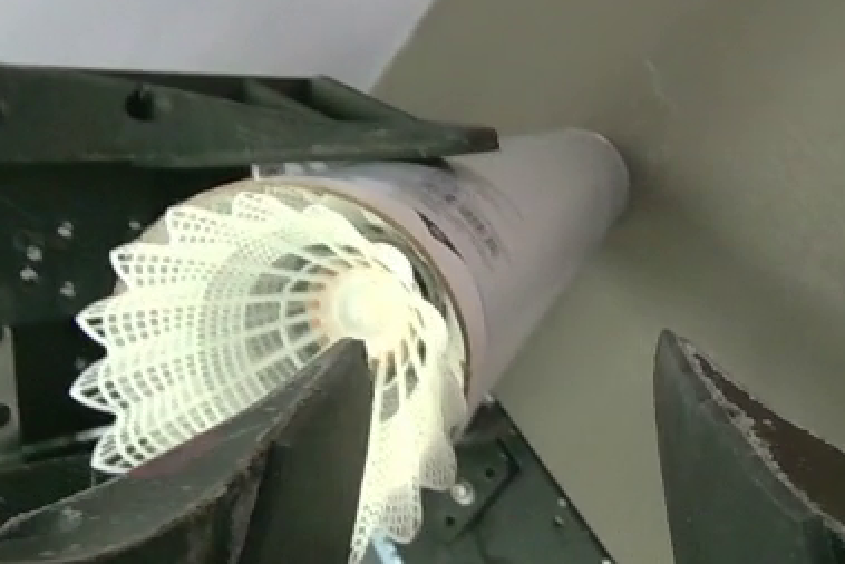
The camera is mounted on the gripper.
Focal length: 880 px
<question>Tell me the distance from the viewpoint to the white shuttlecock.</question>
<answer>16.2 centimeters</answer>
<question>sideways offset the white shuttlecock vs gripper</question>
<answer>Left: 4.9 centimeters</answer>
